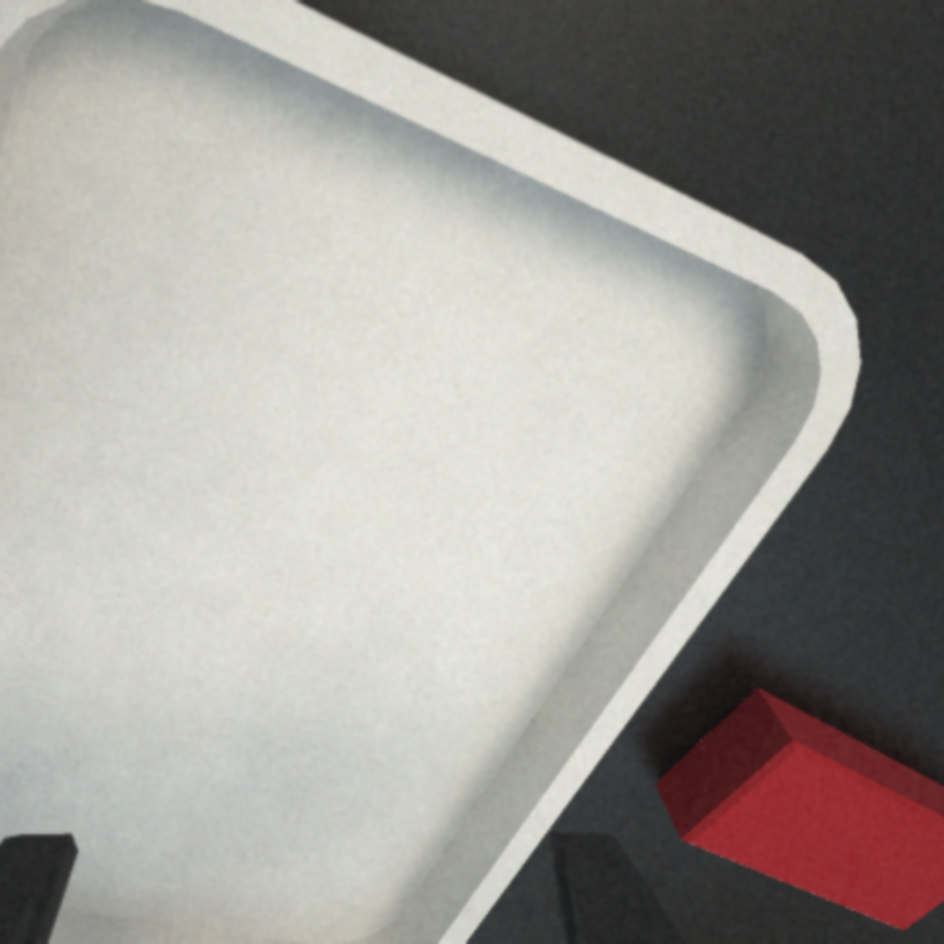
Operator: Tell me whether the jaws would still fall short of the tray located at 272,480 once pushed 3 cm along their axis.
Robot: Yep
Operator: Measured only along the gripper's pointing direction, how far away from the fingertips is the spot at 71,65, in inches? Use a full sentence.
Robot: Measured along the approach axis, the fingertips are short of the spot at 71,65 by 2.3 in.
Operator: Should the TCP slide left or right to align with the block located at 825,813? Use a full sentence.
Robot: In the photo, the block located at 825,813 is found to the right of the gripper.
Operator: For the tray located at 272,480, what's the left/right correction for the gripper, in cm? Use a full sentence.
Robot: For the fingers to line up with the tray located at 272,480, the hand should shift 1.0 cm to the left.
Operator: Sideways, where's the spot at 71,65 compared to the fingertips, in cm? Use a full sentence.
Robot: Measured sideways from the fingers, the position of the spot at 71,65 is 3.0 cm to the left.
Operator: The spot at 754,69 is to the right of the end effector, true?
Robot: Yep
